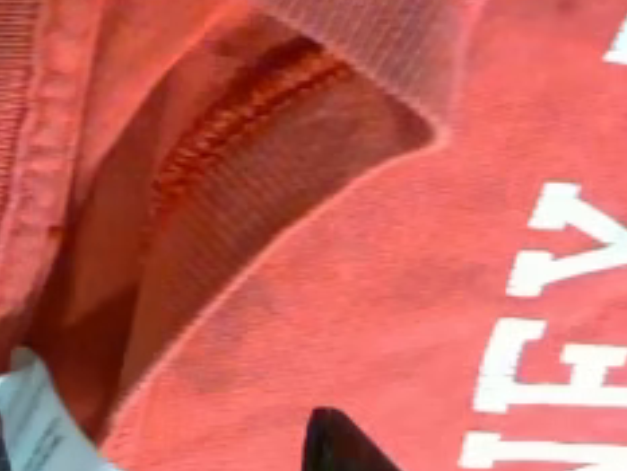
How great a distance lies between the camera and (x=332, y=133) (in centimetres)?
13.1

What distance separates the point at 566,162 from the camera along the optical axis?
0.509ft

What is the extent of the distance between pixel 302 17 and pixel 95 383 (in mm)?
72

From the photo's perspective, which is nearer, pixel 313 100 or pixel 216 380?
pixel 313 100

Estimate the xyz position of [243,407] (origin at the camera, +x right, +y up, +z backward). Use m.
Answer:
(-0.013, -0.031, -0.162)

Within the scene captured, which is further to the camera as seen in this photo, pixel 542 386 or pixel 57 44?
pixel 542 386

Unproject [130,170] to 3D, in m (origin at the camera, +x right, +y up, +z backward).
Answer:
(-0.029, 0.010, -0.135)

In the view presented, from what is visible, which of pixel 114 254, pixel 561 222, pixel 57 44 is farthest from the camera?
pixel 561 222

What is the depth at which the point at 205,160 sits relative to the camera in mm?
134

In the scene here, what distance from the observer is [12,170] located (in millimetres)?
124

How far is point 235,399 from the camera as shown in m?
0.161

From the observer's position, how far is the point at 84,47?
120 mm

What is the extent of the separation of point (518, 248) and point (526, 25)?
1.56 inches

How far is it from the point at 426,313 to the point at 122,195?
0.059 metres

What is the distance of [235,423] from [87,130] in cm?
6.4

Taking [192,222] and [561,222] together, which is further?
[561,222]

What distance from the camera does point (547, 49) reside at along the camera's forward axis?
0.145m

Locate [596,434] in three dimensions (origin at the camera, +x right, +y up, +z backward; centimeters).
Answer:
(5.3, -3.7, -18.3)

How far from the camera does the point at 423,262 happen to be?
15.8cm

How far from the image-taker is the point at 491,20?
141mm

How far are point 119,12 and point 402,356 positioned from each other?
0.268 feet

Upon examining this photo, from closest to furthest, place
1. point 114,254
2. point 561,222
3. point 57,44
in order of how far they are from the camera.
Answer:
point 57,44 < point 114,254 < point 561,222

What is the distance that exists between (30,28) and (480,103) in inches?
2.88
